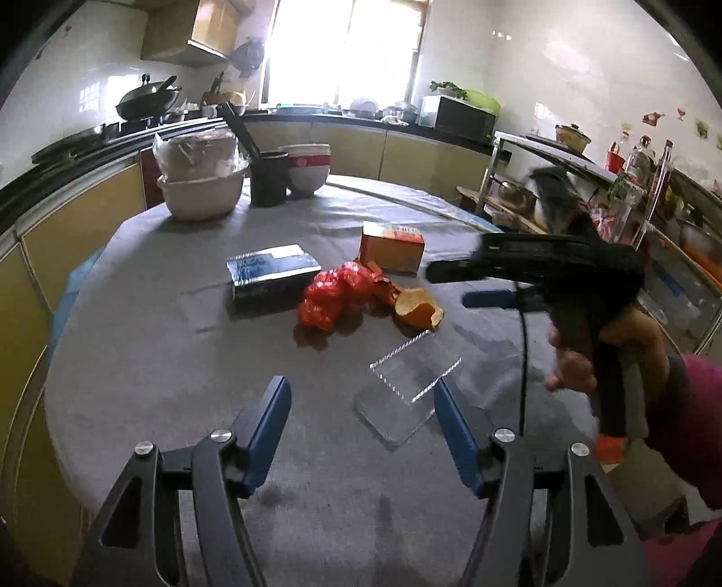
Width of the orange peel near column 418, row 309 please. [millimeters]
54 mm.
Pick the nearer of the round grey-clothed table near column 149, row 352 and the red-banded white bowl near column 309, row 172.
The round grey-clothed table.
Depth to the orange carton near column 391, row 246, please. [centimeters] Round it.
35 cm.
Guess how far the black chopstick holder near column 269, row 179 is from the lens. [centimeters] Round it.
47 cm.
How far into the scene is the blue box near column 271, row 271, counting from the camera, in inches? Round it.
10 in.
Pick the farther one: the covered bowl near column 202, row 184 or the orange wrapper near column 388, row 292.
The covered bowl.
